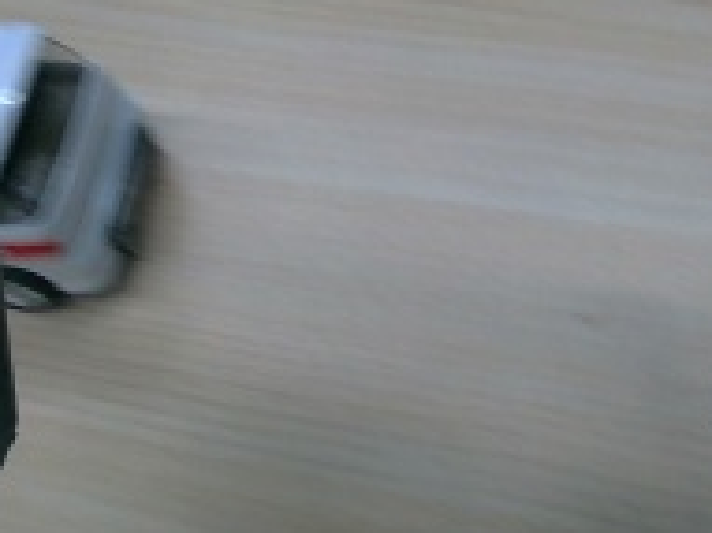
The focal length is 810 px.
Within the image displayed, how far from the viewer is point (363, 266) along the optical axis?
142mm

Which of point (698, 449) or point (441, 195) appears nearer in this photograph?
point (698, 449)

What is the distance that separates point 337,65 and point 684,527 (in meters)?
0.10

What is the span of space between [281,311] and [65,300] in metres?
0.04

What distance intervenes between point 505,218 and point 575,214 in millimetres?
12

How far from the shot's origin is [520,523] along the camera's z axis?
12.1cm

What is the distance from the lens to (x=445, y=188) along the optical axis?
0.15 meters

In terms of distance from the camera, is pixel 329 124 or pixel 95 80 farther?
pixel 329 124

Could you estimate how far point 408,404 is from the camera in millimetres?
130

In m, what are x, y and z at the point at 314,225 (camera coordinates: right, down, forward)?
(-0.008, -0.008, 0.147)

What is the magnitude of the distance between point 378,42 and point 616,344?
0.251 feet

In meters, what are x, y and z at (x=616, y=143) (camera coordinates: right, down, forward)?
(0.047, -0.022, 0.149)

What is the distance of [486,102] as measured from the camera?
0.511ft

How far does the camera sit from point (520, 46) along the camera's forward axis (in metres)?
0.16

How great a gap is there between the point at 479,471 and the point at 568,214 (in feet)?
0.16

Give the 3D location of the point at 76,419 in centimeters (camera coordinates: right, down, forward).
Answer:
(-4.7, 2.6, 13.4)

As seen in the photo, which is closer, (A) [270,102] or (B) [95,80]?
(B) [95,80]

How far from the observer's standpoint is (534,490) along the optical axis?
0.403 feet

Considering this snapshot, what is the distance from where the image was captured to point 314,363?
135 millimetres

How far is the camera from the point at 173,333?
0.14m

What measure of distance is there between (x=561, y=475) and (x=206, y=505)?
0.176 feet
